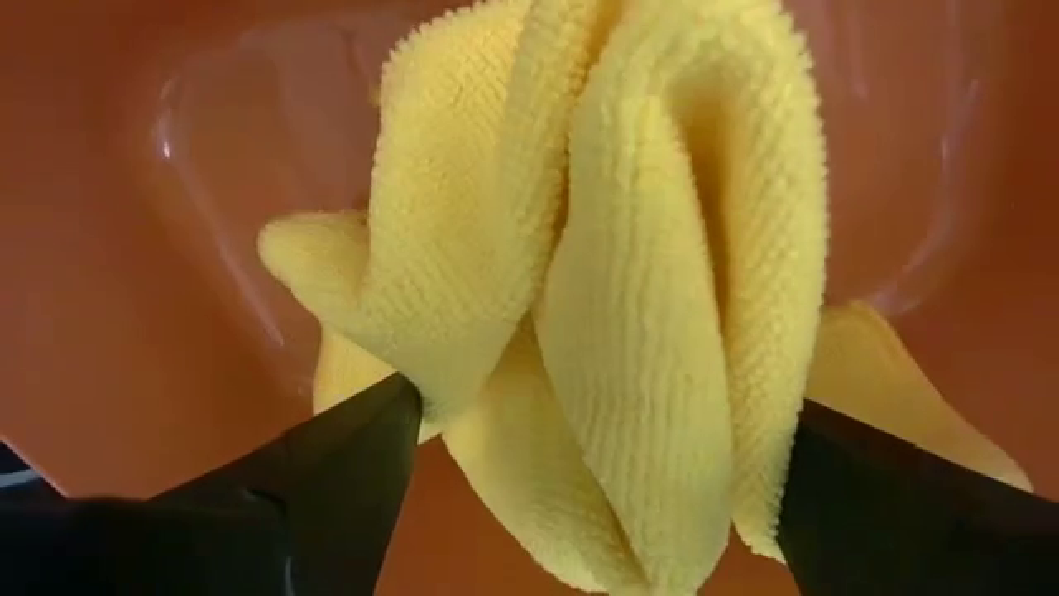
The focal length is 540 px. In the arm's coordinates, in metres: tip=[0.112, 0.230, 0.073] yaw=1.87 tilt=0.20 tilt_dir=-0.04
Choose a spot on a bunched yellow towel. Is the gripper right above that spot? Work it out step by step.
Bunched yellow towel: pixel (629, 283)
Where the gripper would land: (583, 391)
Error right in the picture ≈ 0.004 m
Error up in the picture ≈ 0.037 m
Picture right, in the arm's axes = (cos(yaw), sin(yaw)) = (cos(1.87), sin(1.87)) = (-0.295, 0.956)
Picture up, in the arm's axes = (-sin(yaw), cos(yaw)) = (-0.956, -0.295)
Move = error right · picture right + error up · picture up = 0.004 · (-0.295, 0.956) + 0.037 · (-0.956, -0.295) = (-0.037, -0.007) m
Goal = tip + move = (0.112, 0.230) + (-0.037, -0.007) = (0.075, 0.223) m
Length of the move = √((-0.037)² + (-0.007)²) = 0.038 m
Lined up (within 0.02 m)? 0.038 ≥ 0.02, so no
